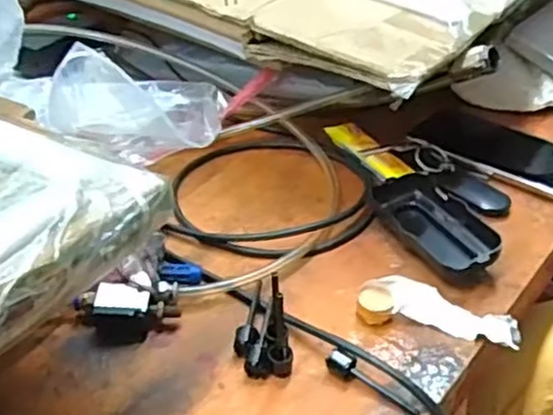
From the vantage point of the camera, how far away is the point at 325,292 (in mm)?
508

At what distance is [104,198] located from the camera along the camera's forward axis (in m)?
0.357

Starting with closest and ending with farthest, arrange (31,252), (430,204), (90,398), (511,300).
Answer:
(31,252) < (90,398) < (511,300) < (430,204)

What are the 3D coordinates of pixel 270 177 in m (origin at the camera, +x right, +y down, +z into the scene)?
(-0.005, -0.026, 0.625)

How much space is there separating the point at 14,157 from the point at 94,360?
14.7 cm

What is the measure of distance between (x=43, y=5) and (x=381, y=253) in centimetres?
60.8

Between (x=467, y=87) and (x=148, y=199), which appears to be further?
(x=467, y=87)

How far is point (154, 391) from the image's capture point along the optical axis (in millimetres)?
440

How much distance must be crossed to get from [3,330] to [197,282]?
20.6cm

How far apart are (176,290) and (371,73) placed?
0.693 ft

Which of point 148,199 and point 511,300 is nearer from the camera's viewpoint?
point 148,199

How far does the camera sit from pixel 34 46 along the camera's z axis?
0.688 meters

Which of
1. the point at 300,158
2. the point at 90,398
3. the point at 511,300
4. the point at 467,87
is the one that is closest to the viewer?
the point at 90,398

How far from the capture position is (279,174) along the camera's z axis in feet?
2.061

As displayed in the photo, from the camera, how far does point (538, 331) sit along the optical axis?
594 mm

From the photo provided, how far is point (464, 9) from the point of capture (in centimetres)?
58.2

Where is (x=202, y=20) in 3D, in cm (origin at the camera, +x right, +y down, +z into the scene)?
(-6.3, -15.8, 61.2)

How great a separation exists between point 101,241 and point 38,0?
2.205 feet

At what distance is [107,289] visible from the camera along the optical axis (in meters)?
0.477

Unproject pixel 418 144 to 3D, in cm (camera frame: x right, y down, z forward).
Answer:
(12.6, -5.6, 64.0)

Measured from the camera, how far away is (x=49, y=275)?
0.324 metres

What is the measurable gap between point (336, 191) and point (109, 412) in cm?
26.6

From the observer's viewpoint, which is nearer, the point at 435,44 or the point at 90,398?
the point at 90,398
